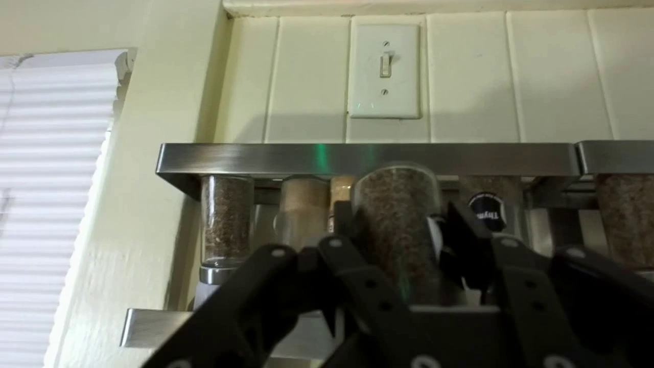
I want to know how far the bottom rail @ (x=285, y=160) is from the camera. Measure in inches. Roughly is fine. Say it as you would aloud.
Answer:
eleven inches
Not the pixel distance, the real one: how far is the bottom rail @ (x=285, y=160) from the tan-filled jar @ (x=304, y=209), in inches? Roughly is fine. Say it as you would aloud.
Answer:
two inches
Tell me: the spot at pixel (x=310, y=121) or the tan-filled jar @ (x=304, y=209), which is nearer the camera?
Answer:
the tan-filled jar @ (x=304, y=209)
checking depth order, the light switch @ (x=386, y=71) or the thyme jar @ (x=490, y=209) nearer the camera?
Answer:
the thyme jar
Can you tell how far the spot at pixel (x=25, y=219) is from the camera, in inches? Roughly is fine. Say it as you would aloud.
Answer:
eighteen inches
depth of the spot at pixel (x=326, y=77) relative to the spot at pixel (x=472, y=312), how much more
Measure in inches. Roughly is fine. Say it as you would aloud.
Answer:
twelve inches
